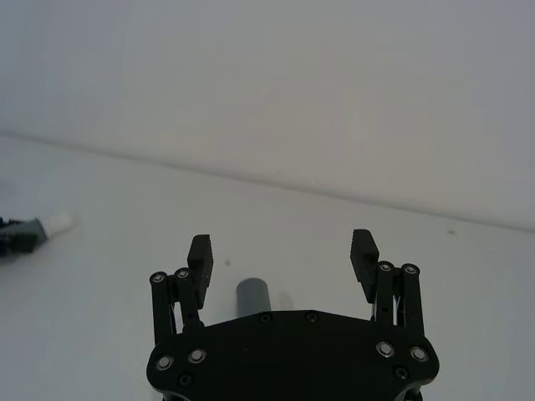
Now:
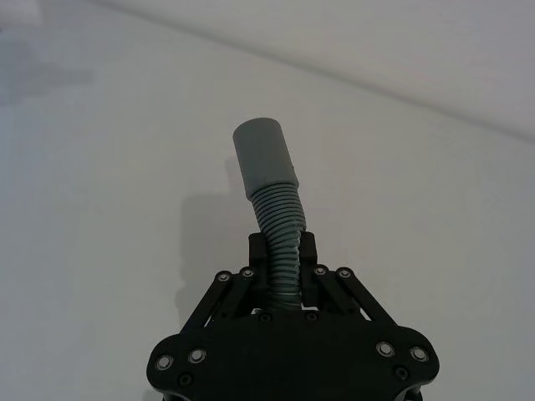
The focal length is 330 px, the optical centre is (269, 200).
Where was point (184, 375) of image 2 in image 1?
on the gripper
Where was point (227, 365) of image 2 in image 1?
on the gripper
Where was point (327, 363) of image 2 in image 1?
on the gripper
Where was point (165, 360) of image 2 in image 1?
on the gripper
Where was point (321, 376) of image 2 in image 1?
on the gripper
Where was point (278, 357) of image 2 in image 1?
on the gripper
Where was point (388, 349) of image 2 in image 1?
on the gripper
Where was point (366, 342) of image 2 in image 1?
on the gripper
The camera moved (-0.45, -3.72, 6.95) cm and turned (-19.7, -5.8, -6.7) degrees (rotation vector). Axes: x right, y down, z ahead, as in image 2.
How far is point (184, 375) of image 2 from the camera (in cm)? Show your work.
Same point in image 1: it moves with the camera, so can't triangulate
Depth ≈ 9.5 cm
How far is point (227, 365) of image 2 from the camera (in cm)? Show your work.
Same point in image 1: it moves with the camera, so can't triangulate
Depth ≈ 9.7 cm
